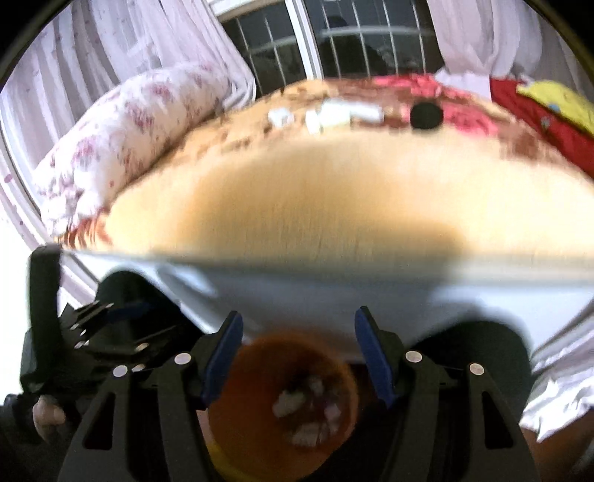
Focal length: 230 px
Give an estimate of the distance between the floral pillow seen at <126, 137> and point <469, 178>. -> 21.6 inches
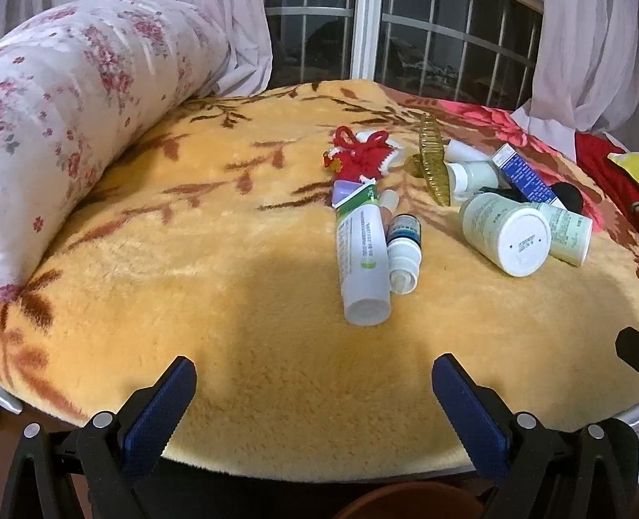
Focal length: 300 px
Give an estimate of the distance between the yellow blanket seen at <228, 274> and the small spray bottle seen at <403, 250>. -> 3.9 inches
